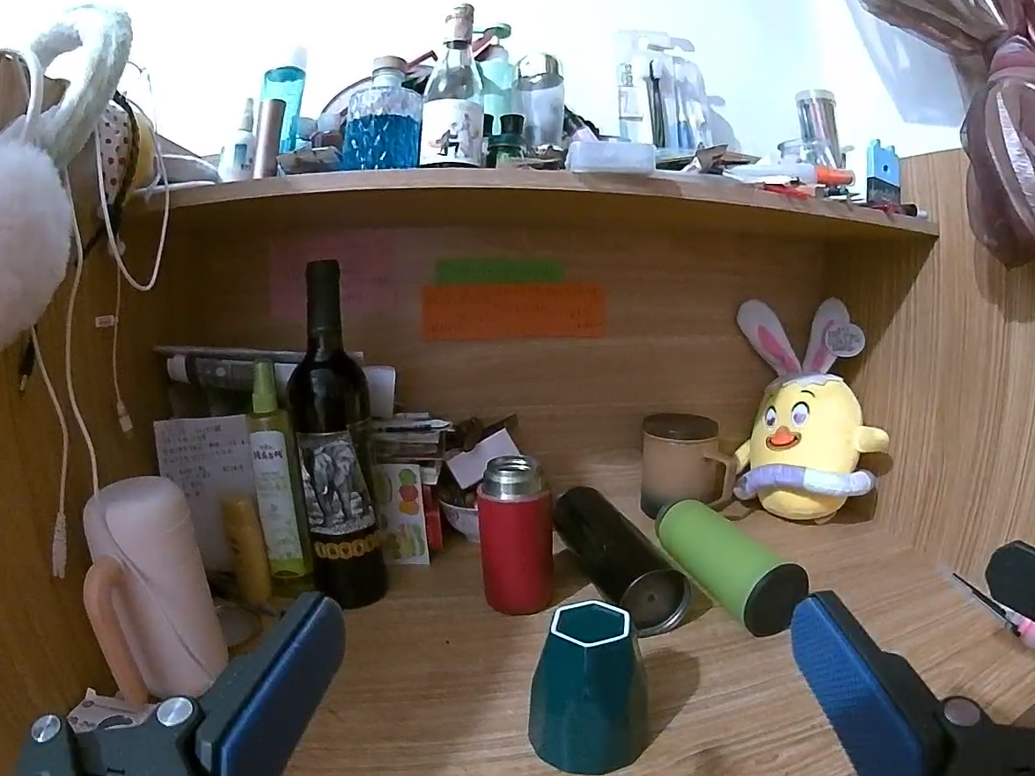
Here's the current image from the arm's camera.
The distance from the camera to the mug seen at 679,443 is 0.59 meters.
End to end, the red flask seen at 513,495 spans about 0.13 meters.
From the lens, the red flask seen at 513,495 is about 0.42 meters away.
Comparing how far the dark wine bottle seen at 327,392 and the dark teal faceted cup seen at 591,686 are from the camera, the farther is the dark wine bottle.
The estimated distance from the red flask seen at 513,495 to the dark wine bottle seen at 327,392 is 0.17 meters.
